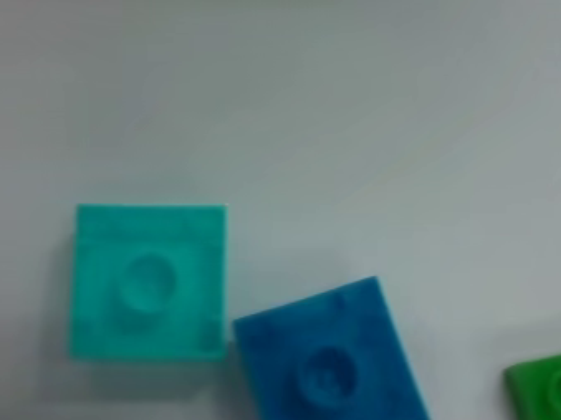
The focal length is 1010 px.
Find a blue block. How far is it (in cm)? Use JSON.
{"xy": [333, 384], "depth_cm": 20.2}
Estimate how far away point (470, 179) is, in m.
0.224
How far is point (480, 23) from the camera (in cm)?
23.5
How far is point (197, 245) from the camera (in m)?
0.210
